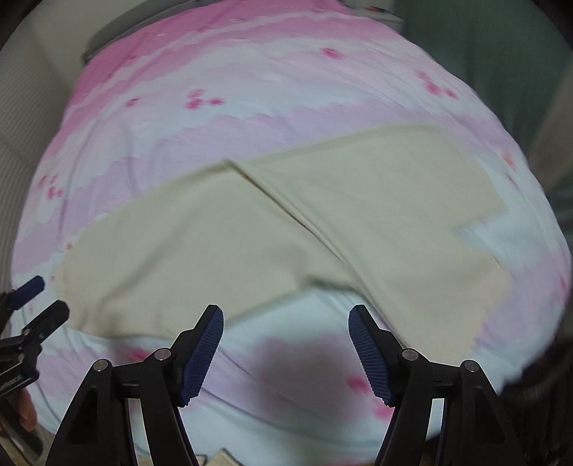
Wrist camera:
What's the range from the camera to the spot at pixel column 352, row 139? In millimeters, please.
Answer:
381 mm
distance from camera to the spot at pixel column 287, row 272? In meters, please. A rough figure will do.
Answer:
0.30 m
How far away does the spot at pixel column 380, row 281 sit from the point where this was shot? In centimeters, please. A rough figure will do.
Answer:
29 cm
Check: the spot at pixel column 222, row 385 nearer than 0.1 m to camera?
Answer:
No
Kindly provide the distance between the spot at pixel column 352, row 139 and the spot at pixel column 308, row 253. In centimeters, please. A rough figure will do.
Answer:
23 cm
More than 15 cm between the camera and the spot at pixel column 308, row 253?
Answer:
Yes
